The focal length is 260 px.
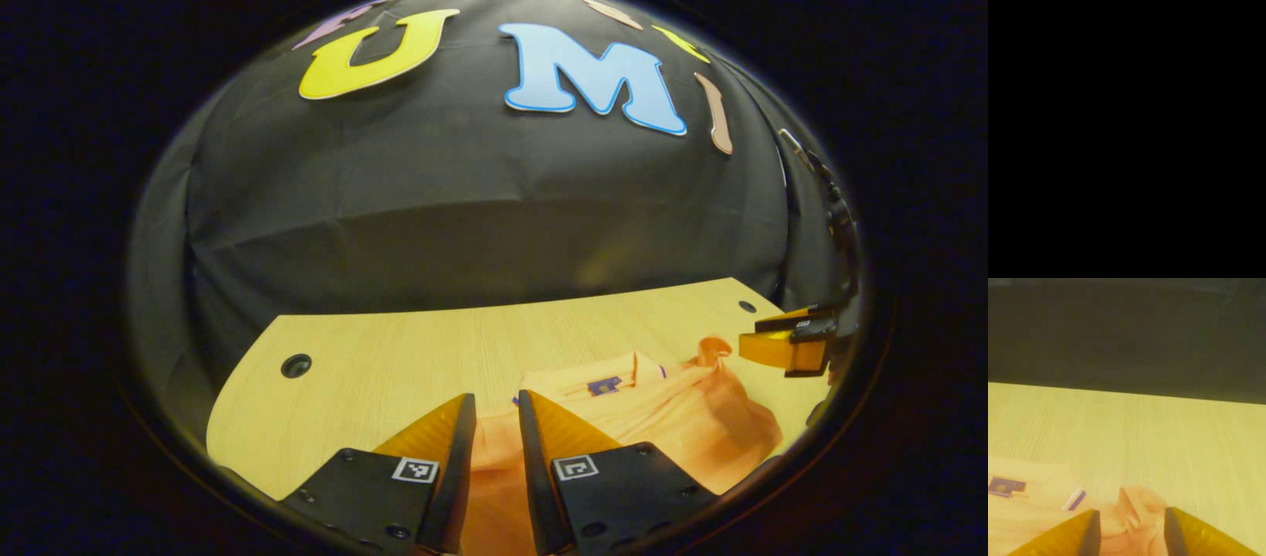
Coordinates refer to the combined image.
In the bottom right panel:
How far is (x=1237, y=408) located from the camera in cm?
38.1

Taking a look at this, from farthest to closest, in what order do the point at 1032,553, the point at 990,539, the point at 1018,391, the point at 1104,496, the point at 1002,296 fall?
1. the point at 1018,391
2. the point at 1002,296
3. the point at 1104,496
4. the point at 990,539
5. the point at 1032,553

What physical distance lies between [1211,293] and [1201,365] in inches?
5.06

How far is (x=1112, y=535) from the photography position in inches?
7.94

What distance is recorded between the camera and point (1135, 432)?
0.325 meters

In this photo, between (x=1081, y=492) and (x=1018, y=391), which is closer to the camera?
(x=1081, y=492)

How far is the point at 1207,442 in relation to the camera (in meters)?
0.318

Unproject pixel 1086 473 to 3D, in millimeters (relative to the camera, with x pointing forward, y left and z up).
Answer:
(266, 44, -69)

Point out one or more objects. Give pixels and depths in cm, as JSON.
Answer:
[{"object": "light wooden table", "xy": [1194, 460], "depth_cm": 29.0}]

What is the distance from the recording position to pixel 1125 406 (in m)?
0.369

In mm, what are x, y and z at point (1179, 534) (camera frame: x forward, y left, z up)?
(114, -26, -68)

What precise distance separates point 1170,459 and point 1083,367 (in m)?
0.206

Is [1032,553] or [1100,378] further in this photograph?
[1100,378]

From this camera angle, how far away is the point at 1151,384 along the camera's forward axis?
401 millimetres

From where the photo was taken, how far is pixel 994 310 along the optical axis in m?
0.313

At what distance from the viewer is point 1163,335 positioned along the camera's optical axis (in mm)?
344

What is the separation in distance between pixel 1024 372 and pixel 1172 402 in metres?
0.247

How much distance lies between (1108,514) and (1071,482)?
5.5 centimetres
